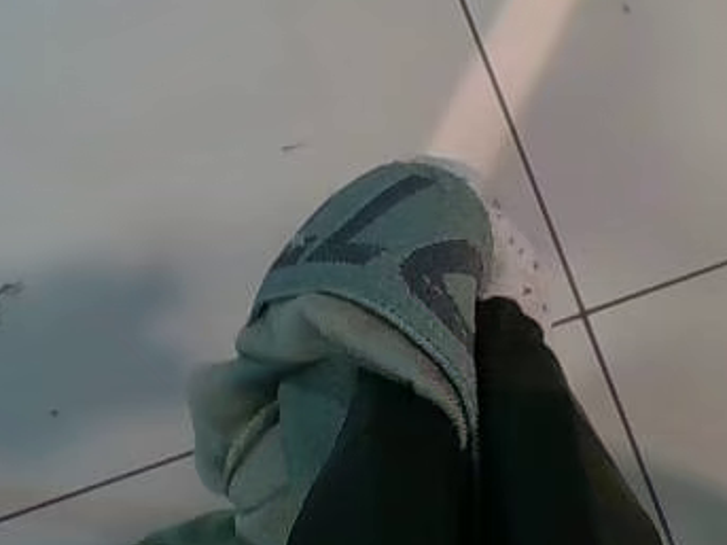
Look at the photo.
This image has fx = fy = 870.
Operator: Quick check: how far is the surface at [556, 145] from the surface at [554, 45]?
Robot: 3.3 inches
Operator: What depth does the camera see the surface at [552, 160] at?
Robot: 27.0 inches
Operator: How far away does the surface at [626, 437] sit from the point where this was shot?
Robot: 25.7 inches
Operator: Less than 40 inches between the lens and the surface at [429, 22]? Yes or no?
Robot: yes
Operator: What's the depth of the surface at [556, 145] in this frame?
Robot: 27.0 inches
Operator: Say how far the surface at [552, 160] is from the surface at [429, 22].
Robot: 6.0 inches
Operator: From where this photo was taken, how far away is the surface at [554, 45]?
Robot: 27.4 inches
